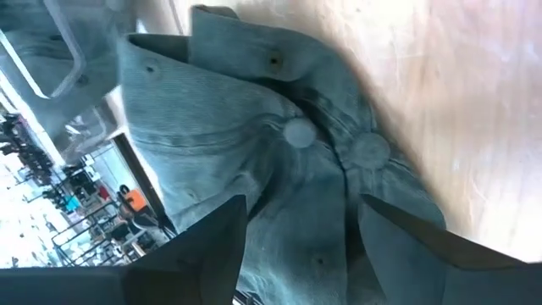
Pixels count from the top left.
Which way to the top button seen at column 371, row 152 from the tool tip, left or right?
Right for the top button seen at column 371, row 152.
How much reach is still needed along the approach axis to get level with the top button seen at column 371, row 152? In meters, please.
That'd be 0.013 meters.
